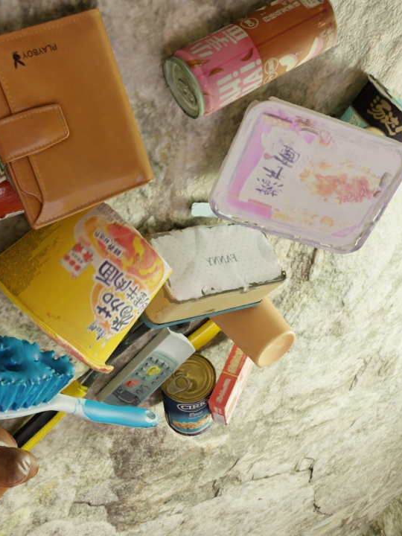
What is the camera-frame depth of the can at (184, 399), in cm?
94.1
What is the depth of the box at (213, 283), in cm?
72.7
